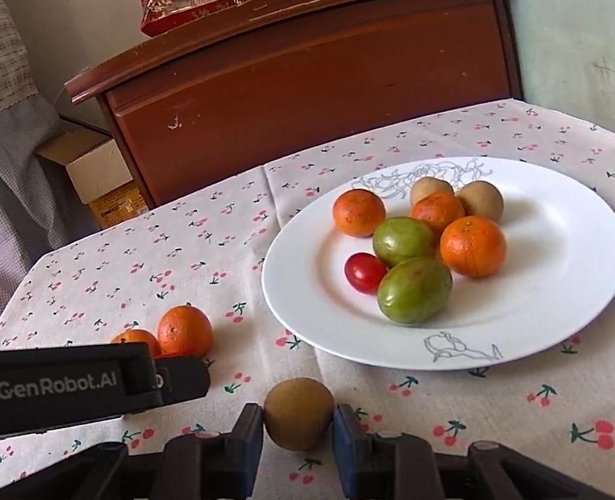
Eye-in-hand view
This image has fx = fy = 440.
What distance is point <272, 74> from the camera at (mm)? About 424mm
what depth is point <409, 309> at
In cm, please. About 18.2cm
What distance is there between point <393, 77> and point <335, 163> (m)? About 0.127m
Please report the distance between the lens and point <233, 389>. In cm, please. About 19.8cm
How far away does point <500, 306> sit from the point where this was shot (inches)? About 7.3in
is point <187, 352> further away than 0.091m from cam Yes
